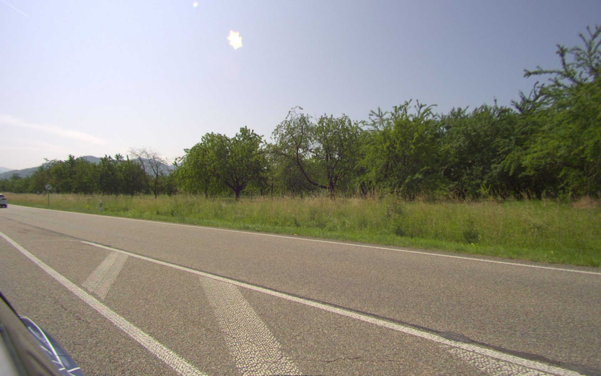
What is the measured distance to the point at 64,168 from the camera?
6486 centimetres

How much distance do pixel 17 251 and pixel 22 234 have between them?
4.63 metres

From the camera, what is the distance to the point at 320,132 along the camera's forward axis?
2770 centimetres

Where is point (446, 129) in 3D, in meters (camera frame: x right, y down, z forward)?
(13.43, -4.97, 27.76)

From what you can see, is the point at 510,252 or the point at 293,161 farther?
the point at 293,161

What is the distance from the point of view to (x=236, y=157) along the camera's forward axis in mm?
27775

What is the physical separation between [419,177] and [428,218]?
7.78 meters

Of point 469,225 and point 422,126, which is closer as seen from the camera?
point 469,225

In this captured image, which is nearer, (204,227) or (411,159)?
(204,227)

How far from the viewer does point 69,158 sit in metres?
66.2

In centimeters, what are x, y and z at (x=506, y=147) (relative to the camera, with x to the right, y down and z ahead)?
(1287, -235, 1905)

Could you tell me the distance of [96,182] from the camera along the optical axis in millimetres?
58393

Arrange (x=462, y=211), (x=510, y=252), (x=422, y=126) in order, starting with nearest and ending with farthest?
(x=510, y=252), (x=462, y=211), (x=422, y=126)

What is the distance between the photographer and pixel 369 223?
11.5m

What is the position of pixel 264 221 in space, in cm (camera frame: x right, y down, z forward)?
(-147, 158, 1453)

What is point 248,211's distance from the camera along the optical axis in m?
15.9

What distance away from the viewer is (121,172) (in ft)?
205

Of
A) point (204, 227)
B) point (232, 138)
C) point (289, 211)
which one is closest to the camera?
point (204, 227)

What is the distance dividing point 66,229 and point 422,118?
839 inches

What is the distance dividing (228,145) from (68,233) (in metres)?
16.6

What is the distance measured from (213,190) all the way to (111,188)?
124ft

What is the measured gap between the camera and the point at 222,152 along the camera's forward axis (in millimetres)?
26714

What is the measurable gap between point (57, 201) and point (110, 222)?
29039mm
